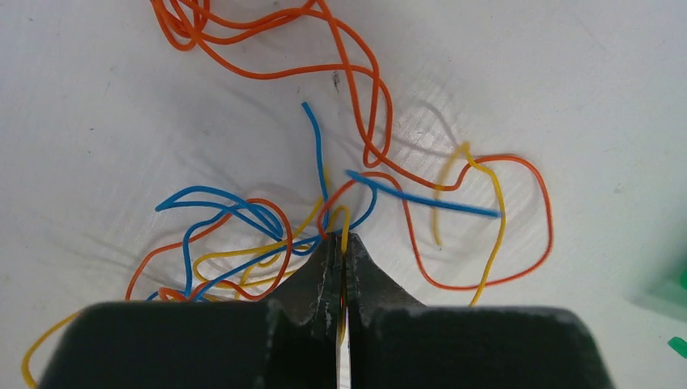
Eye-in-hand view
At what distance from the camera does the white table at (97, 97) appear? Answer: 4.7 inches
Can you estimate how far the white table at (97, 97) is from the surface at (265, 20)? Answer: 2.5 inches
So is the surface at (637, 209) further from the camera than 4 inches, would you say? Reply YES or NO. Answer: YES
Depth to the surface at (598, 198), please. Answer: 6.2 inches
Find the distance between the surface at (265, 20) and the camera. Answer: 4.4 inches
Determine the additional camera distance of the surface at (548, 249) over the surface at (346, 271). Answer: 2.8 inches
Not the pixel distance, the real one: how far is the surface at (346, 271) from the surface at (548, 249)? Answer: 4.8 inches
